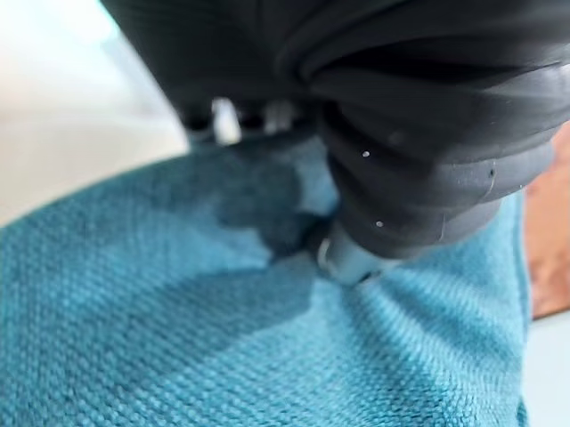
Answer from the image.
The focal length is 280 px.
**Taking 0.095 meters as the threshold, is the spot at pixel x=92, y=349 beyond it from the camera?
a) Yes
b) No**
b) No

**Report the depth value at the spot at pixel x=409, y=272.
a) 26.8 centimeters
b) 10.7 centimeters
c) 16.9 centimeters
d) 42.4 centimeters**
b) 10.7 centimeters

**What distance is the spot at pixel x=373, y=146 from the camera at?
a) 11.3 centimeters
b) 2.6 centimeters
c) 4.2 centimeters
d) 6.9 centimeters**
d) 6.9 centimeters

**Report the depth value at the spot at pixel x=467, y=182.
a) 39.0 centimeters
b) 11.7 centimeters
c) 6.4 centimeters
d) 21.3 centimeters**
c) 6.4 centimeters

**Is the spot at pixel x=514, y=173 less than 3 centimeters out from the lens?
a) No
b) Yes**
a) No

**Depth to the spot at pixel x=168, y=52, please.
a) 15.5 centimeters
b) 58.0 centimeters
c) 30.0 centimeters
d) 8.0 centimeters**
d) 8.0 centimeters

